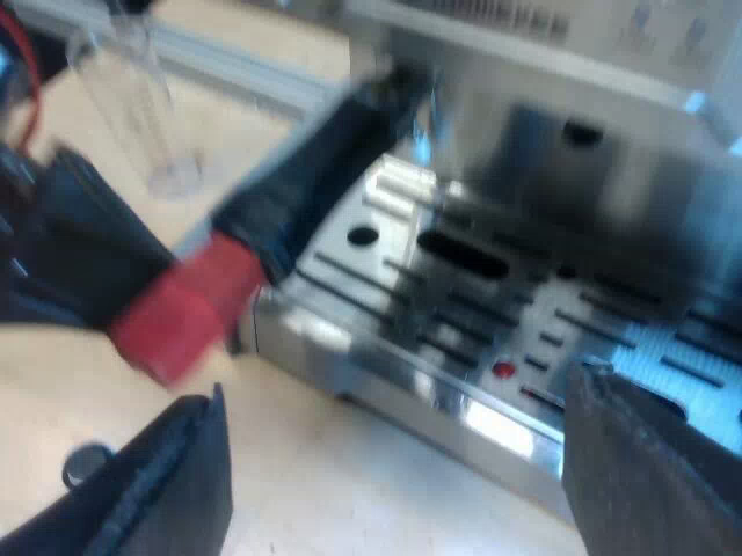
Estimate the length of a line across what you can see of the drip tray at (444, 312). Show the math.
Physical size ≈ 13.7 cm
Opposite edges: (463, 458), (558, 229)
Size in the image = √((558 − 463)² + (458 − 229)²) = 248 px
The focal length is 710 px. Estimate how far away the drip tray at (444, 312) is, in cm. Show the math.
Depth = focal length × physical size ÷ size in the image = 710 × 13.7 ÷ 248 = 39.2 cm
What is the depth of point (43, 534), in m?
0.071
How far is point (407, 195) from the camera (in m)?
0.426
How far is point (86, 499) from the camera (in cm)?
7.8
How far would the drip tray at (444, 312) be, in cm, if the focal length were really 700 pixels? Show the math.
Depth = focal length × physical size ÷ size in the image = 700 × 13.7 ÷ 248 = 38.7 cm
